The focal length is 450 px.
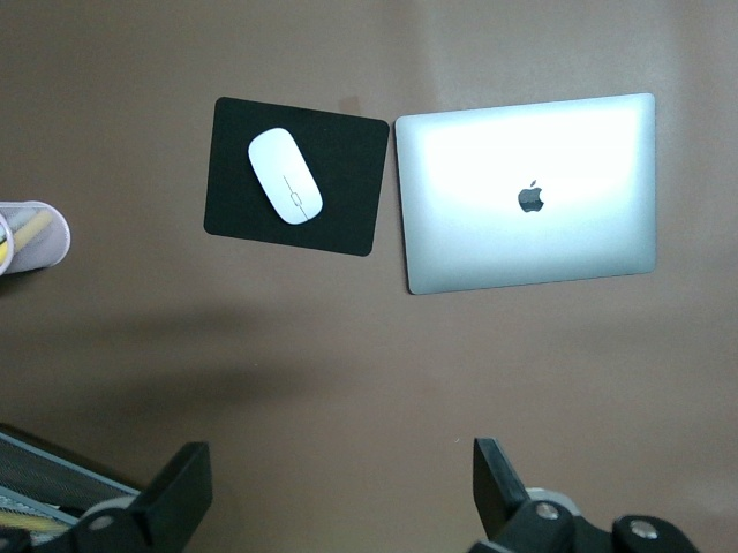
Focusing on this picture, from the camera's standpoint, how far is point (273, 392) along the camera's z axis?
57.1cm

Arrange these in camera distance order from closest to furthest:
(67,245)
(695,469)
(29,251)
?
(29,251), (67,245), (695,469)

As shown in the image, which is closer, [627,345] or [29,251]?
[29,251]

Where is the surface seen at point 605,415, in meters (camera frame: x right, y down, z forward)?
(0.303, 0.174, 0.575)

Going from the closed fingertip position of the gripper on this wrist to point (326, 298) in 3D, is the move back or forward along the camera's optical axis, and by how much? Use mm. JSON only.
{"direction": "forward", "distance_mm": 389}

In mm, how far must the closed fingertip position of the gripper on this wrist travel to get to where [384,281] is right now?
391

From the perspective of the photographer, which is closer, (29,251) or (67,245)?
(29,251)

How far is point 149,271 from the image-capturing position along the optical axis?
1.797ft

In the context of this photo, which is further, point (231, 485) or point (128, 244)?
point (231, 485)

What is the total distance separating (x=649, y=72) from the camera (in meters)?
0.512

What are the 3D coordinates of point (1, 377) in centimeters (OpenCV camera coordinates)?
(-47.6, 12.3, 56.8)

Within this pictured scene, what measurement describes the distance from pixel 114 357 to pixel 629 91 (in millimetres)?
705

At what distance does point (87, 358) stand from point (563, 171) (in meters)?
0.633

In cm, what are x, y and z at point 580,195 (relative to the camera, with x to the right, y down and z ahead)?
(24.7, -10.2, 52.8)

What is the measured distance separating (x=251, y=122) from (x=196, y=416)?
375mm

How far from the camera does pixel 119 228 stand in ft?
1.772

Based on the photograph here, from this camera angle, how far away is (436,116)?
0.514 meters

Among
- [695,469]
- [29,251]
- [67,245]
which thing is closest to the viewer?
[29,251]

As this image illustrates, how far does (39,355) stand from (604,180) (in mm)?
732

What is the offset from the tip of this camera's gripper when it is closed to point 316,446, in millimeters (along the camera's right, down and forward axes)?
(-63, 154, 418)

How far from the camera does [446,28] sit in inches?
19.91

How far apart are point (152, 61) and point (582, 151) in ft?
1.675

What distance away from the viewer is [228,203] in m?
0.535

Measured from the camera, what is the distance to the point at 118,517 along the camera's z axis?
0.105 m

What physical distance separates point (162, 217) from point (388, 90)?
1.013 feet

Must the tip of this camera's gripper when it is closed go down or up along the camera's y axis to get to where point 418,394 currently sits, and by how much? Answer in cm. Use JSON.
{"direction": "down", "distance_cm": 8.3}

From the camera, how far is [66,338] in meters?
0.561
